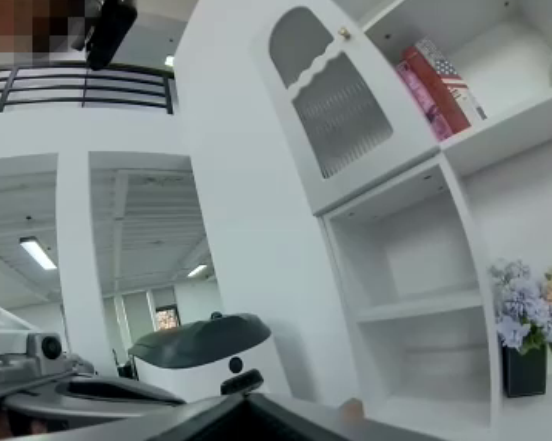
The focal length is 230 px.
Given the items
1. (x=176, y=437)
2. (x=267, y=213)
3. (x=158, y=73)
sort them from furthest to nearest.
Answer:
(x=158, y=73) → (x=267, y=213) → (x=176, y=437)

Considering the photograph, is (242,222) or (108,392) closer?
(108,392)

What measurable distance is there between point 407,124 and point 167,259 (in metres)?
4.382

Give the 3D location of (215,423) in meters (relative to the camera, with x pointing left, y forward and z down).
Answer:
(0.022, 0.066, 0.077)

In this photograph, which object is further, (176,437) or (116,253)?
(116,253)

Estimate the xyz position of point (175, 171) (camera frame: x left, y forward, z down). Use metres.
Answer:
(0.837, 1.884, -0.434)

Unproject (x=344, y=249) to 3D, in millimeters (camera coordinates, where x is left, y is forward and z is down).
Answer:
(-159, 530, 62)

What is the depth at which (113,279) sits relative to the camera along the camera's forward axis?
3.821m

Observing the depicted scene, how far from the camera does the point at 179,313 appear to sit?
418.6 centimetres

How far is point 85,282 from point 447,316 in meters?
1.587

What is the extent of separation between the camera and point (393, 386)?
476mm

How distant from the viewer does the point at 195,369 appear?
55.5cm

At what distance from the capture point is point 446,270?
52.6 cm

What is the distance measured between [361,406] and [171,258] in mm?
4116

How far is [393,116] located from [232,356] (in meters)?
0.743

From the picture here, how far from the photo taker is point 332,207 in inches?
20.52

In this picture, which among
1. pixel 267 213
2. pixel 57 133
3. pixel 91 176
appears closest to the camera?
pixel 267 213

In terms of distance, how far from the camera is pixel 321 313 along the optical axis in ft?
2.757

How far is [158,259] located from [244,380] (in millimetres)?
3902

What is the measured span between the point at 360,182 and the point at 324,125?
16.5 cm

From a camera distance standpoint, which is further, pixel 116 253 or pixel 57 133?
pixel 116 253

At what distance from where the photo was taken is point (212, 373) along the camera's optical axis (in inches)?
22.47

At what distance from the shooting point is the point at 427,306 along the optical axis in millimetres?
370
